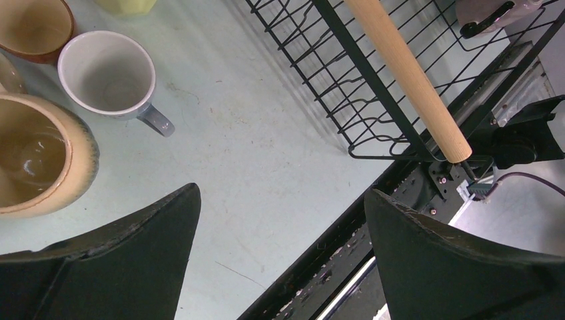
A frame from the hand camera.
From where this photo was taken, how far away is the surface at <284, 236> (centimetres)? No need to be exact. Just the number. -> 38
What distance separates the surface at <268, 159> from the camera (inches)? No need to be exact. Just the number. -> 15
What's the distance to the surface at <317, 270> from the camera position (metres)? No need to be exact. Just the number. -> 0.39
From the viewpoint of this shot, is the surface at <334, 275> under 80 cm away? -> Yes.
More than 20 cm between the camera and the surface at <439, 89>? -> Yes.
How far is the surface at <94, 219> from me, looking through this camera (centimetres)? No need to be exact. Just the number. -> 30
